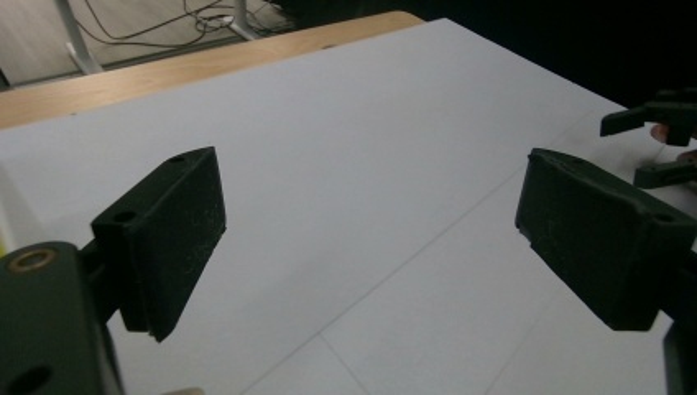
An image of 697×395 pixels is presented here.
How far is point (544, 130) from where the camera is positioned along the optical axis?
437 millimetres

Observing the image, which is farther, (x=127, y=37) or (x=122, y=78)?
(x=127, y=37)

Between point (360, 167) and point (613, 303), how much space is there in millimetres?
274

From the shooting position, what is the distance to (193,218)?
0.271 feet

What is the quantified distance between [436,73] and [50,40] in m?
2.078

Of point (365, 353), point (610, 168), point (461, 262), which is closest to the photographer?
point (365, 353)

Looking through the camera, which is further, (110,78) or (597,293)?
(110,78)

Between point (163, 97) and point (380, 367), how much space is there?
0.332 m

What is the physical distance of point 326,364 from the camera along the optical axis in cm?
21.0

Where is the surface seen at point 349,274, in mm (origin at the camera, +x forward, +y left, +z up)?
(255, 0, -54)

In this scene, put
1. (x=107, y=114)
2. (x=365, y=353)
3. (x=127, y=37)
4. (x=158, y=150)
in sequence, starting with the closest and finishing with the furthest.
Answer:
(x=365, y=353) → (x=158, y=150) → (x=107, y=114) → (x=127, y=37)

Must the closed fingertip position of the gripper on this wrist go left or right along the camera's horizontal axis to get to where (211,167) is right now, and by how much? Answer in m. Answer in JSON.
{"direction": "left", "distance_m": 0.040}

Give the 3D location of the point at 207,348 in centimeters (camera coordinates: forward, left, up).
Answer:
(20.8, 8.2, -8.8)

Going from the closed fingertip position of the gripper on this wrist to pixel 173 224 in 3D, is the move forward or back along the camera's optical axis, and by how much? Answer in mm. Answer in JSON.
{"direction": "back", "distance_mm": 33}

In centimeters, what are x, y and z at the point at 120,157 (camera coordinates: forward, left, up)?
(30.1, 19.3, 3.4)

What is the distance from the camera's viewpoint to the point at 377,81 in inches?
17.97

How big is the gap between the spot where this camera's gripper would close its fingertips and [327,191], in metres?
0.201

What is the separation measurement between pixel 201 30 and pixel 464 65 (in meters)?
1.973

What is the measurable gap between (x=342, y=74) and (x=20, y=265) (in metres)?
0.431

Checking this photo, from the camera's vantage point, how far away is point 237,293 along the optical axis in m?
0.233

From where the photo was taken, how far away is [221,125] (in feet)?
1.141

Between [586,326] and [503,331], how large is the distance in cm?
6.7

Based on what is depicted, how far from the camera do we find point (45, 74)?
1.534 meters

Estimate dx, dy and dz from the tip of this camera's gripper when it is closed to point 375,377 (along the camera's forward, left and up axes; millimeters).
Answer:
(102, -11, -111)

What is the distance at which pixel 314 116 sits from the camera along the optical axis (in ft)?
1.254

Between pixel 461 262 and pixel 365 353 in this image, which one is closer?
pixel 365 353

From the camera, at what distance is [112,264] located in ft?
0.216
